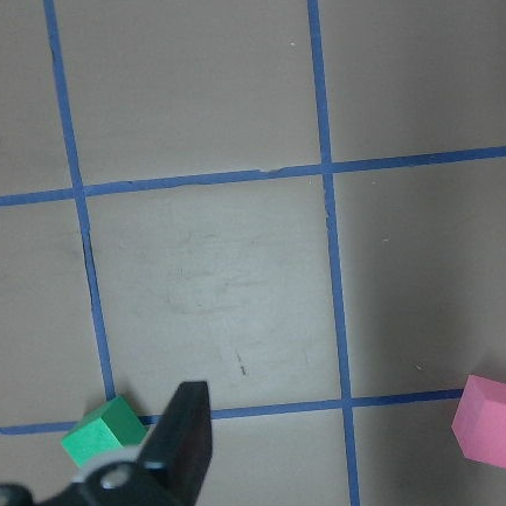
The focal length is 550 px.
- The pink cube @ 494,422 doesn't move. Which way, right or left, does the green cube @ 110,428 need to travel in the image to reach it?
- Right
- Gripper should back off from the pink cube @ 494,422. Down or up in the image?
- Up
- Would advancing the gripper 200 millimeters along its pointing direction carry the fingertips beyond the point level with the pink cube @ 494,422?
- No
